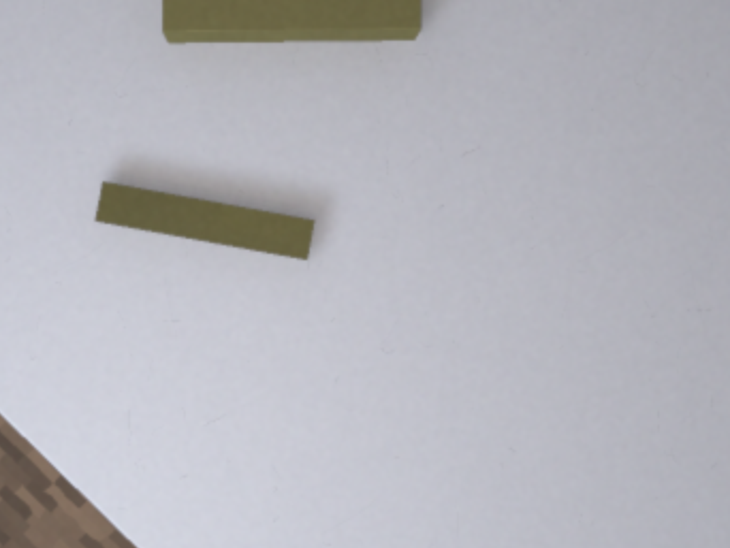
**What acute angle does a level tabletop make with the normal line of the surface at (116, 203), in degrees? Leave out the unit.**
90

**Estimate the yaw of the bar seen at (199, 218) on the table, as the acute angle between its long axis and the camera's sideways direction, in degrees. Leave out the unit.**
10

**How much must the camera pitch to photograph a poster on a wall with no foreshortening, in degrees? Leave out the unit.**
85

